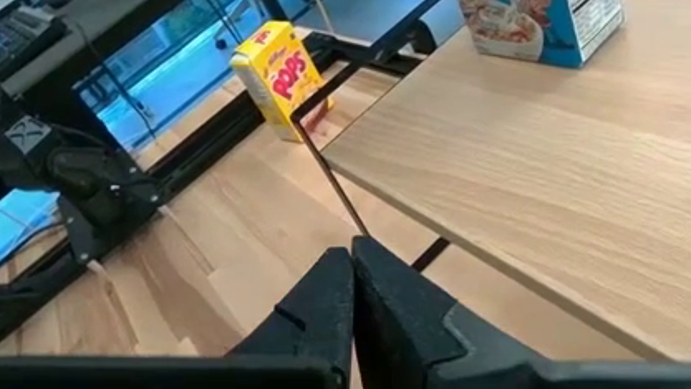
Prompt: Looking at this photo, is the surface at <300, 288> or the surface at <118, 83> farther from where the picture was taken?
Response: the surface at <118, 83>

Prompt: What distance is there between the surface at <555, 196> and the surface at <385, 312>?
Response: about 18.7 centimeters

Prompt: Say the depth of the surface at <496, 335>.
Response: about 6.9 centimeters

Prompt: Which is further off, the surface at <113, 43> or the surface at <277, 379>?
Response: the surface at <113, 43>

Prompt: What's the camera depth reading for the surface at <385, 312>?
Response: about 7.7 centimeters

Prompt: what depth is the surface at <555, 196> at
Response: about 24.3 centimeters

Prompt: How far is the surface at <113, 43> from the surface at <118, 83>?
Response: about 269.5 centimeters

